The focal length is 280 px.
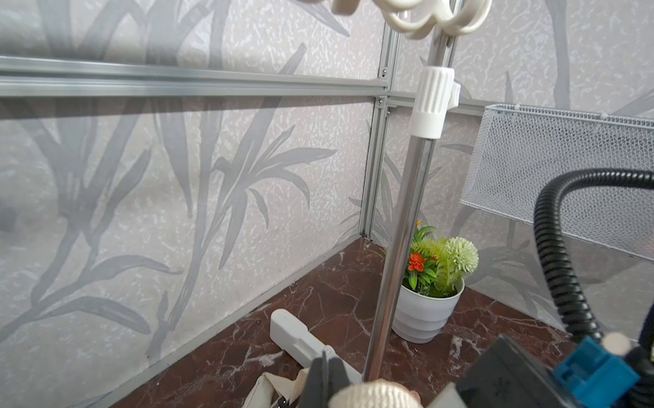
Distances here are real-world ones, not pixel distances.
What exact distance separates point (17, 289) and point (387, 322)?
40.7cm

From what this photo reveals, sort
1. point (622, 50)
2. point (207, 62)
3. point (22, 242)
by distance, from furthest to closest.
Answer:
point (622, 50), point (207, 62), point (22, 242)

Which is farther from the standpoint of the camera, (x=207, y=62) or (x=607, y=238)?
(x=607, y=238)

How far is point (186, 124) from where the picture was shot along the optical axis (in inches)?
15.40

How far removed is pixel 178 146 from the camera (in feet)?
1.280

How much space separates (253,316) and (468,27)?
0.512m

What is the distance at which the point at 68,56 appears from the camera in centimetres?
28.3

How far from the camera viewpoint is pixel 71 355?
1.158 ft

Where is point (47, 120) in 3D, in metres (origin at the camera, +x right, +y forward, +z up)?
(-0.282, 0.284, 0.079)

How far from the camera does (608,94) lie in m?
0.486

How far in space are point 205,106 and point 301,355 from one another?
0.381 m

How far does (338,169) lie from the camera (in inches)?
27.75

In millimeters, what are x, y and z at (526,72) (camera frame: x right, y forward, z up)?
(392, 551, 242)

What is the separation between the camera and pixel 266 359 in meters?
0.445

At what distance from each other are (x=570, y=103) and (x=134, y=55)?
27.70 inches

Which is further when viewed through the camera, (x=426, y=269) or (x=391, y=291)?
(x=426, y=269)

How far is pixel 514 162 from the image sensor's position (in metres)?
0.569

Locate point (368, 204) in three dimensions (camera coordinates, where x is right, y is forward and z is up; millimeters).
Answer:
(127, 840, -1)

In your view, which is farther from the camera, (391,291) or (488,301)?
(488,301)

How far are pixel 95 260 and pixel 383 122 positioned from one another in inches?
25.77

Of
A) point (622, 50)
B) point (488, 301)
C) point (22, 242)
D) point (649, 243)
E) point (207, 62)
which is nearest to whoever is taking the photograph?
point (22, 242)

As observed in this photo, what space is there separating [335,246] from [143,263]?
1.505ft

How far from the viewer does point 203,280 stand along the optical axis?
479mm
